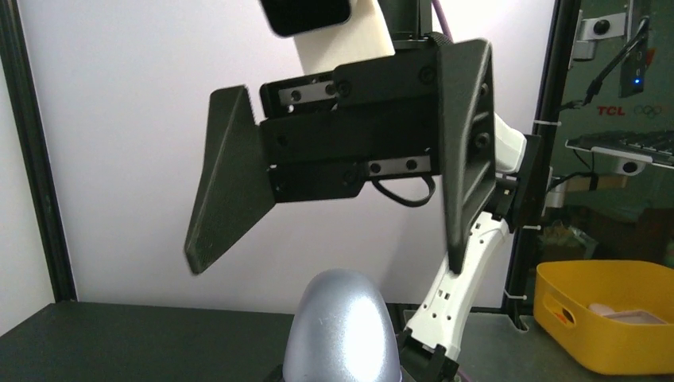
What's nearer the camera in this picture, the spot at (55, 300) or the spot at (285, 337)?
The spot at (285, 337).
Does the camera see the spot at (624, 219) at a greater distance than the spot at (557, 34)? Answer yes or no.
Yes.
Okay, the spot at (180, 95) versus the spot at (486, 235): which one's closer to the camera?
The spot at (486, 235).
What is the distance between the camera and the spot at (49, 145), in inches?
28.2 inches.
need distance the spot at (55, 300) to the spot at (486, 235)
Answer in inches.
36.5 inches.
